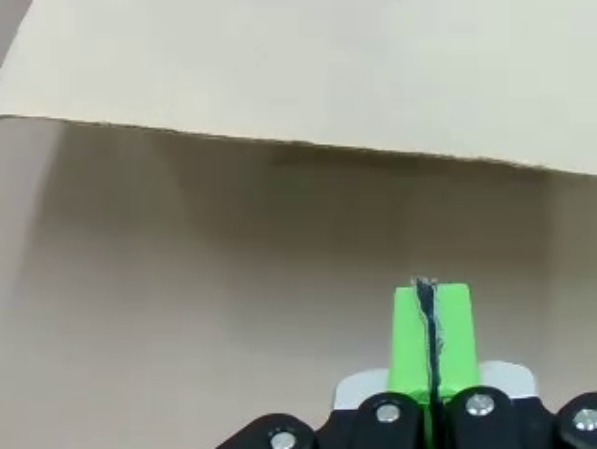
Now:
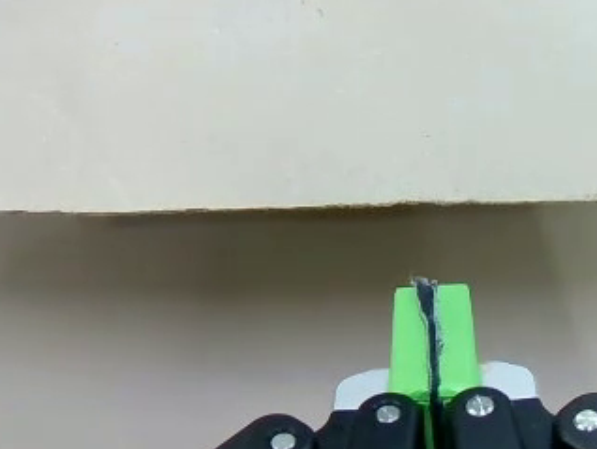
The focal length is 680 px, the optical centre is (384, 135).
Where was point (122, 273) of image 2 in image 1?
[202, 229]
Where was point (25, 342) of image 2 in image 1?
[109, 281]
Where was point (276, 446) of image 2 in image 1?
on the gripper
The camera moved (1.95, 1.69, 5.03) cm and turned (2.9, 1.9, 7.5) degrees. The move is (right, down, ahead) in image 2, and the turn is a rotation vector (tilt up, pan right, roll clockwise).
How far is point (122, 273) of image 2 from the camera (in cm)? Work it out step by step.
Same point in image 1: (202, 229)
Lens distortion: too large to triangulate
Depth by eye ≈ 28.2 cm
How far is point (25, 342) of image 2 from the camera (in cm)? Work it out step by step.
Same point in image 1: (109, 281)
Lens distortion: too large to triangulate
Depth by eye ≈ 25.8 cm
